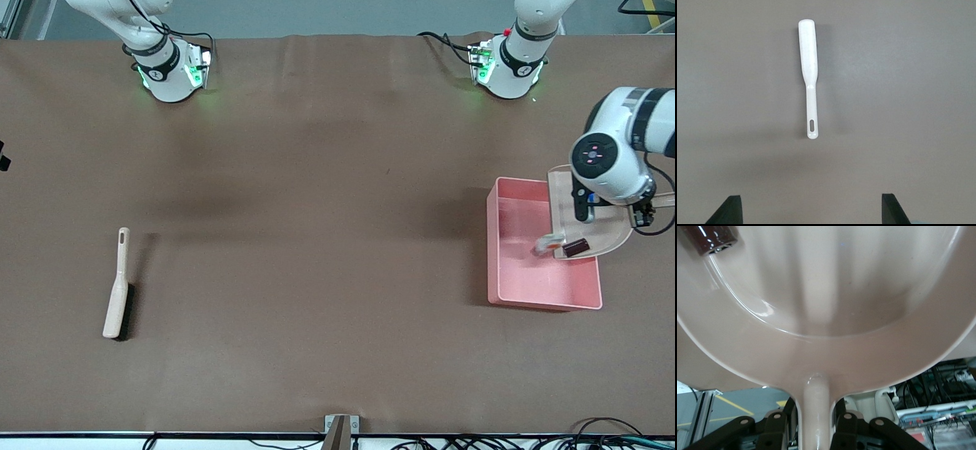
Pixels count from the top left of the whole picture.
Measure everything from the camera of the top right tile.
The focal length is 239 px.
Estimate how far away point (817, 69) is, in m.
0.560
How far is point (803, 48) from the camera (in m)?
0.551
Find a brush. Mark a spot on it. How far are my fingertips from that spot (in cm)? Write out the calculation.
Where the fingertips would meet: at (812, 198), depth ≈ 16.4 cm
Brush: at (808, 74), depth ≈ 55.4 cm
Forward = object depth − fingertip depth = 55.4 − 16.4 = 39.0 cm
Right of the fingertips ≈ -3.3 cm
Down from the fingertips ≈ -14.7 cm
Distance = √(forward² + right² + down²) = √(39.0² + (-3.3)² + (-14.7)²) = 41.8 cm
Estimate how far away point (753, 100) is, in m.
0.610
